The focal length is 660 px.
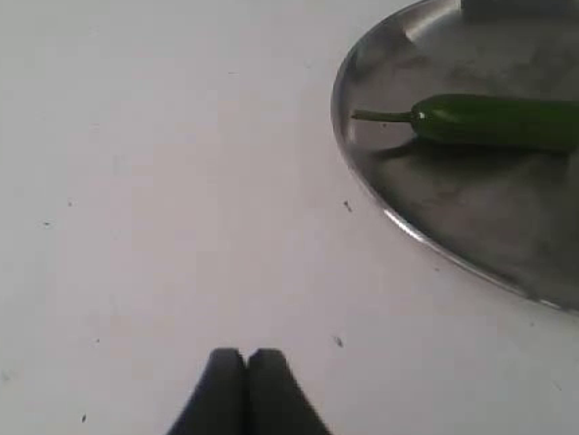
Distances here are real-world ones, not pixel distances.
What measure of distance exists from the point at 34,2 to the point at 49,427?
0.328 metres

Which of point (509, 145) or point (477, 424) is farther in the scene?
point (509, 145)

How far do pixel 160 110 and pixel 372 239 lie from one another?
0.144m

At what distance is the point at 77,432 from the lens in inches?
8.83

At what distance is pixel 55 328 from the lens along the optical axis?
0.256m

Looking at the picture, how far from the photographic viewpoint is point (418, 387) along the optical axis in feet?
0.799

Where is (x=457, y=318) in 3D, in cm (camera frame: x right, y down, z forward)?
(6.6, 4.0, 26.7)

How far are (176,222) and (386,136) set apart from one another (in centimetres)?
12.0

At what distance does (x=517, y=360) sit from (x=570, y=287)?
0.154ft

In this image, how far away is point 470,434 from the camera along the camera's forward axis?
23.1 cm

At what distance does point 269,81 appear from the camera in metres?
0.383

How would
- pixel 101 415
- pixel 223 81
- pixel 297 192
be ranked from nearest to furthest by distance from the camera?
pixel 101 415, pixel 297 192, pixel 223 81

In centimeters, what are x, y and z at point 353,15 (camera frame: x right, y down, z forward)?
(4.1, -13.1, 43.4)

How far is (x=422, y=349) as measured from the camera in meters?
0.256

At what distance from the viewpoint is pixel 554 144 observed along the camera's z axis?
0.333m

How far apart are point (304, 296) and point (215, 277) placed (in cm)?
3.8

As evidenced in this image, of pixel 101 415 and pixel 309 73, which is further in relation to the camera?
pixel 309 73

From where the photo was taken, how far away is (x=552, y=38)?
0.411 metres

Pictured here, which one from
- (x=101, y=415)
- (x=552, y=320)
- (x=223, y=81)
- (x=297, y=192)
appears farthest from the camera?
(x=223, y=81)

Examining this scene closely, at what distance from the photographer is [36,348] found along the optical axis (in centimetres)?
24.9

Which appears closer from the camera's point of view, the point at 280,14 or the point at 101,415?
the point at 101,415

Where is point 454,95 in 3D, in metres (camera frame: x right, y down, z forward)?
(0.083, -0.061, 0.343)

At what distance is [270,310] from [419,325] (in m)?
0.058
